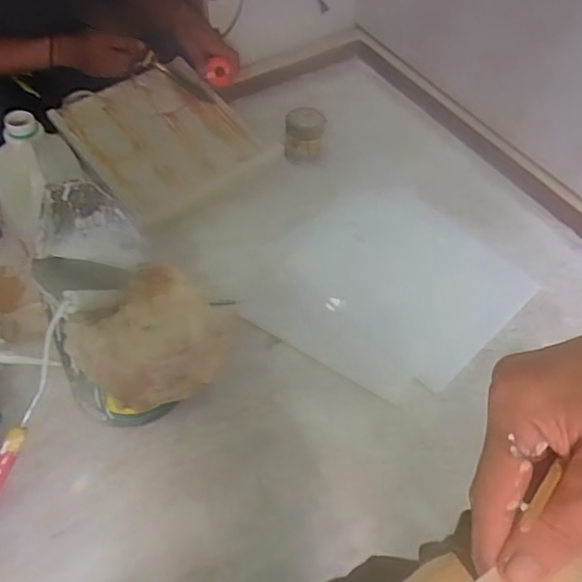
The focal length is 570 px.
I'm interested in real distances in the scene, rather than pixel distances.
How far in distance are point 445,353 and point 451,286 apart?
130mm

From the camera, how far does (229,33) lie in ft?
3.447

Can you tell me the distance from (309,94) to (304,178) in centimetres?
24.8

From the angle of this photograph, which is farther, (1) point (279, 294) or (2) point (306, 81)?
(2) point (306, 81)

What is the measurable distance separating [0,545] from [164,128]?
69.4 cm

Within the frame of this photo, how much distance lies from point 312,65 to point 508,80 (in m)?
0.404

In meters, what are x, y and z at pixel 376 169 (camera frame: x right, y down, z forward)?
(0.160, -0.228, 1.082)

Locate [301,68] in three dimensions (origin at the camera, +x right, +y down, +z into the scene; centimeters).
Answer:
(2.1, -45.4, 117.3)

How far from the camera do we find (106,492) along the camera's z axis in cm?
72.2

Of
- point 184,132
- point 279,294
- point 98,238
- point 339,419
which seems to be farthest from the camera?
point 184,132

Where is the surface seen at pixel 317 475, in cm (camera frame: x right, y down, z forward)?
(3.4, 23.8, 74.1)

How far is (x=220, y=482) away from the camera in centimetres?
73.0

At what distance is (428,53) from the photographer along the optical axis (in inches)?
41.03

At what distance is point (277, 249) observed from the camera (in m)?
0.956

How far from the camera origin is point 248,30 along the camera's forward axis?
106.9 cm

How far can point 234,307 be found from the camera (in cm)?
87.2

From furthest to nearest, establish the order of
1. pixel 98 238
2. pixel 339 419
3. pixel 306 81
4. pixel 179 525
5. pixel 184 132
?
pixel 306 81
pixel 184 132
pixel 339 419
pixel 179 525
pixel 98 238

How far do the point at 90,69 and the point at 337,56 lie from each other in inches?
19.65

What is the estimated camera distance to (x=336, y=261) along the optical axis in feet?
3.144

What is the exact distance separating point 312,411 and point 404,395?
0.443ft

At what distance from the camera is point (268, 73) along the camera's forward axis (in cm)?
113.7

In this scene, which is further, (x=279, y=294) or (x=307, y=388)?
(x=279, y=294)

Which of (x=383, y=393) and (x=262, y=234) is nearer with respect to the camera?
(x=383, y=393)
